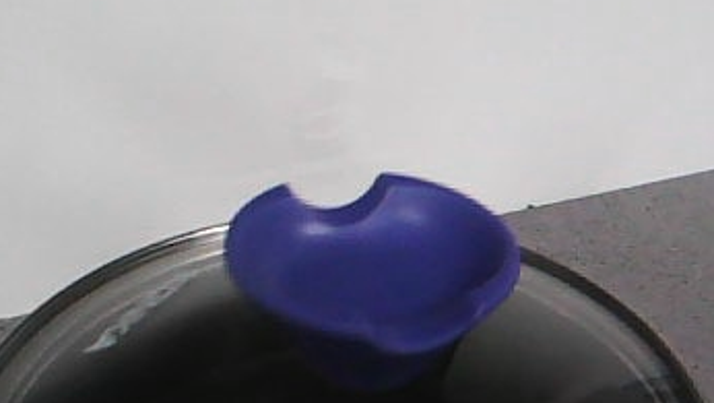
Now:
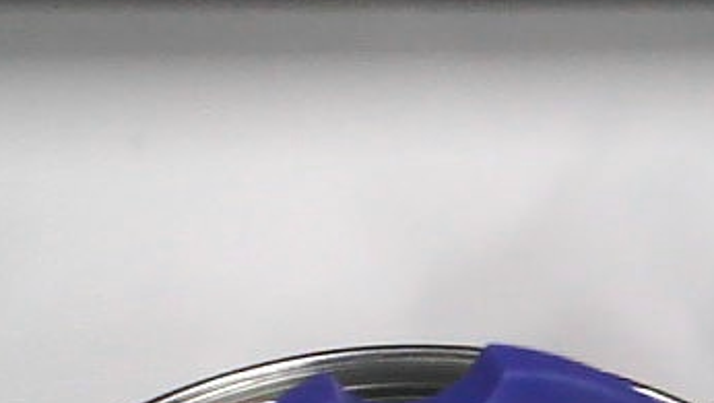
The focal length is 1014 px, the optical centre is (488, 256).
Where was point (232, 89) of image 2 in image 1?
out of view
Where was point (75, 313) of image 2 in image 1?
out of view
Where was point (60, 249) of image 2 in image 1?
out of view
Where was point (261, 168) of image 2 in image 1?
out of view
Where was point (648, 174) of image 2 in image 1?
out of view
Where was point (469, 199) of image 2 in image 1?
out of view
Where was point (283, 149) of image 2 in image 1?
out of view
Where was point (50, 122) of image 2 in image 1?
out of view
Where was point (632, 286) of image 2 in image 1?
out of view
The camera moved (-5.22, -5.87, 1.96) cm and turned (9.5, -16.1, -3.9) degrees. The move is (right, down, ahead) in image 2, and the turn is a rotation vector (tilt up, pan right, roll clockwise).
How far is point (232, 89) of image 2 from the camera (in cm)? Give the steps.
Same point in image 1: out of view, so can't triangulate
Depth ≈ 36.3 cm
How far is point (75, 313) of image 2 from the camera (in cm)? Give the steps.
Same point in image 1: out of view, so can't triangulate
Depth ≈ 38.0 cm
